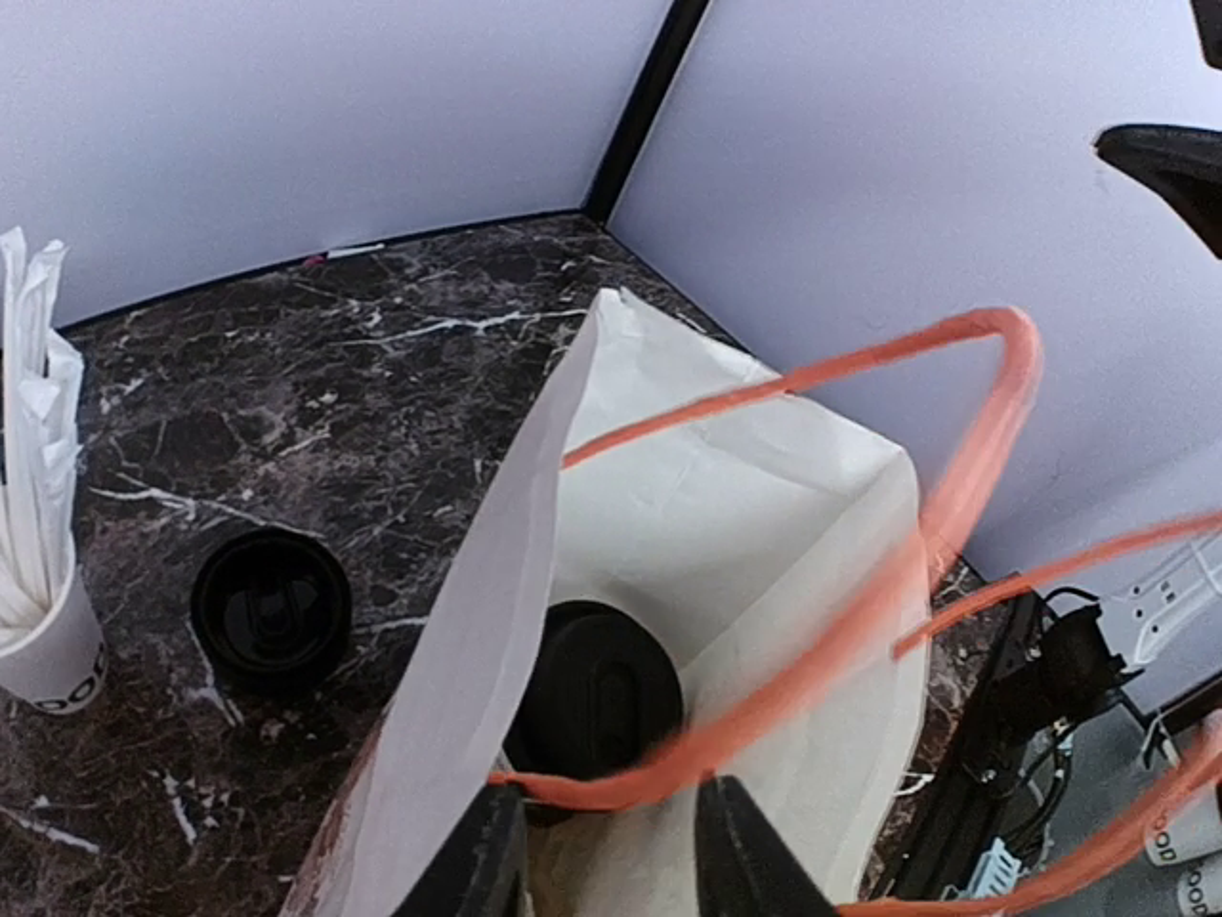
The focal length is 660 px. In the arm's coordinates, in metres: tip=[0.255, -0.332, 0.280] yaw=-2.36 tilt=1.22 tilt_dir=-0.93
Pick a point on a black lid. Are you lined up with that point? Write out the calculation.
Black lid: at (270, 597)
Where the gripper would land, going straight down: (419, 910)
Error right in the picture ≈ -0.109 m
Error up in the picture ≈ 0.150 m
Picture right, in the arm's axes = (cos(yaw), sin(yaw)) = (cos(-2.36), sin(-2.36)) = (-0.710, -0.704)
Picture up, in the arm's axes = (-sin(yaw), cos(yaw)) = (0.704, -0.710)
Move = error right * picture right + error up * picture up = -0.109 * (-0.710, -0.704) + 0.150 * (0.704, -0.710) = (0.183, -0.030) m
Goal = tip + move = (0.255, -0.332) + (0.183, -0.030) = (0.438, -0.362) m
Length of the move = sqrt(0.183^2 + (-0.030)^2) = 0.185 m
Lined up (within 0.02 m)? 0.185 >= 0.02, so no
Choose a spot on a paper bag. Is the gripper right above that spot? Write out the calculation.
Paper bag: at (728, 530)
Where the gripper would land, going straight down: (419, 910)
Error right in the picture ≈ 0.066 m
Error up in the picture ≈ 0.113 m
Picture right, in the arm's axes = (cos(yaw), sin(yaw)) = (cos(-2.36), sin(-2.36)) = (-0.710, -0.704)
Picture up, in the arm's axes = (-sin(yaw), cos(yaw)) = (0.704, -0.710)
Move = error right * picture right + error up * picture up = 0.066 * (-0.710, -0.704) + 0.113 * (0.704, -0.710) = (0.033, -0.127) m
Goal = tip + move = (0.255, -0.332) + (0.033, -0.127) = (0.288, -0.459) m
Length of the move = sqrt(0.033^2 + (-0.127)^2) = 0.131 m
Lined up (within 0.02 m)? 0.131 >= 0.02, so no
